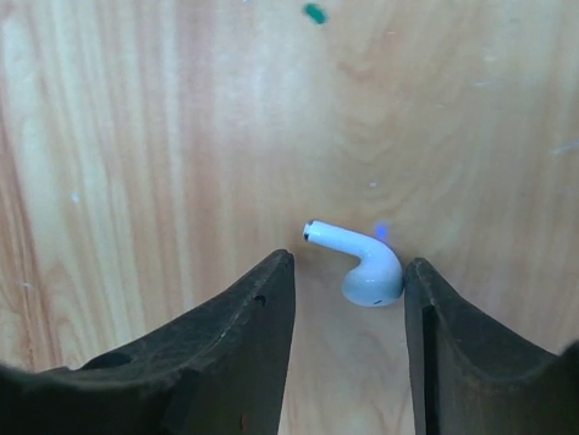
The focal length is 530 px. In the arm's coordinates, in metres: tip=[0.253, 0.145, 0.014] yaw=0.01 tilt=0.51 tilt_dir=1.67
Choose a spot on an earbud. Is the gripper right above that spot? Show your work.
Earbud: pixel (371, 287)
Going straight down, the gripper lands at: (348, 265)
Error right in the picture ≈ 0.007 m
Error up in the picture ≈ -0.006 m
Picture right, in the arm's axes = (cos(yaw), sin(yaw)) = (cos(0.01), sin(0.01)) = (1.000, 0.010)
Picture up, in the arm's axes = (-sin(yaw), cos(yaw)) = (-0.010, 1.000)
Move = error right × picture right + error up × picture up = 0.007 × (1.000, 0.010) + (-0.006) × (-0.010, 1.000) = (0.007, -0.006) m
Target = tip + move = (0.253, 0.145) + (0.007, -0.006) = (0.260, 0.139) m
Length of the move = √(0.007² + (-0.006)²) = 0.009 m
Lined up (within 0.02 m)? 0.009 < 0.02, so yes
